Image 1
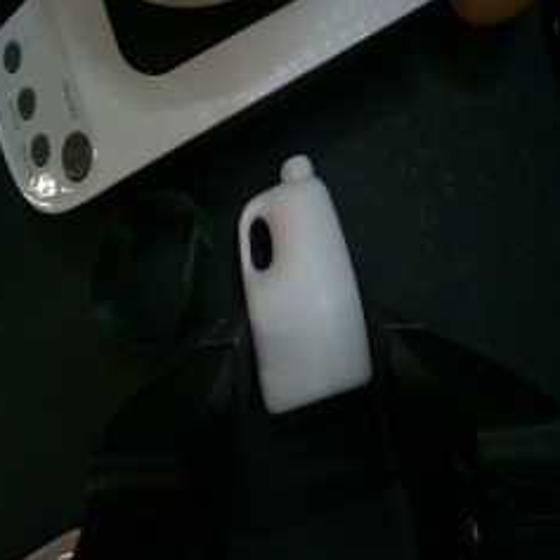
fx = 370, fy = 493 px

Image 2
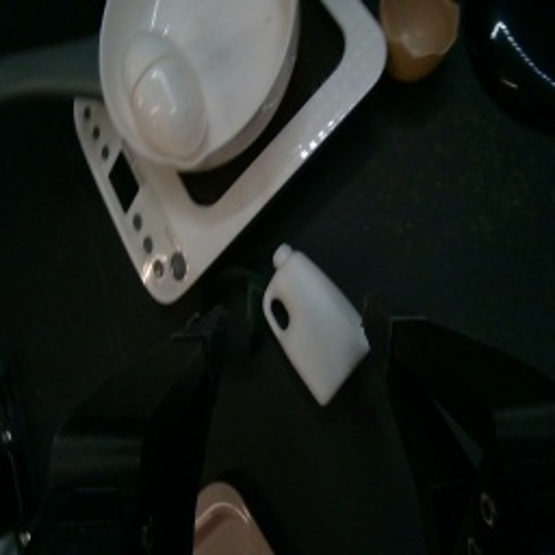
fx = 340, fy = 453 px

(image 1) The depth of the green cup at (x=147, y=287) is 15.8 centimeters.
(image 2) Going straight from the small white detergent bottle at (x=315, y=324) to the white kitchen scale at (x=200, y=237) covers 7.9 centimeters.
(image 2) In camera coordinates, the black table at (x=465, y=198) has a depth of 20.1 centimeters.
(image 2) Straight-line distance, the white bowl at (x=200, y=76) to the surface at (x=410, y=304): 16.5 centimeters.
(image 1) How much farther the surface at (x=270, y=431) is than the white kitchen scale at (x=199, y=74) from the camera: 2.1 centimeters.
